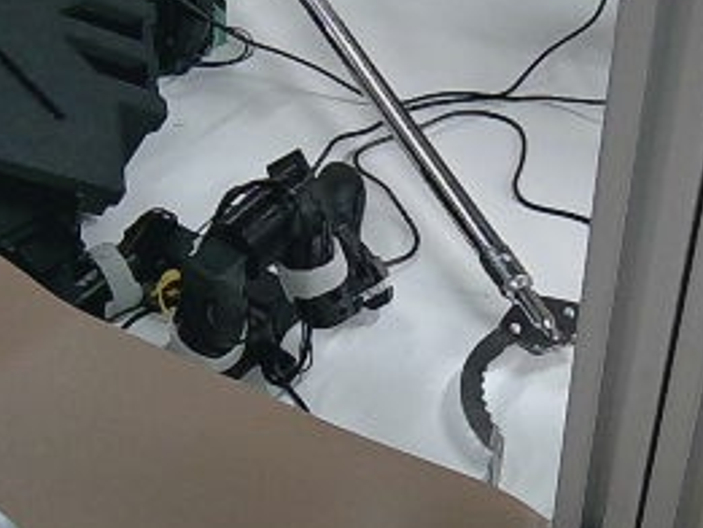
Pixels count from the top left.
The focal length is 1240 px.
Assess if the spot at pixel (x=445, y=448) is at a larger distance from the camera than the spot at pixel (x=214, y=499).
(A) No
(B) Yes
B
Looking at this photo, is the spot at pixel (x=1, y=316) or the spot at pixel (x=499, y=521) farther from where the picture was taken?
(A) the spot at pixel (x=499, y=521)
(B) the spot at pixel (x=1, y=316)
B
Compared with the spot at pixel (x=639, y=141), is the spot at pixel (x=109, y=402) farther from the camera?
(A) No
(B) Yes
B
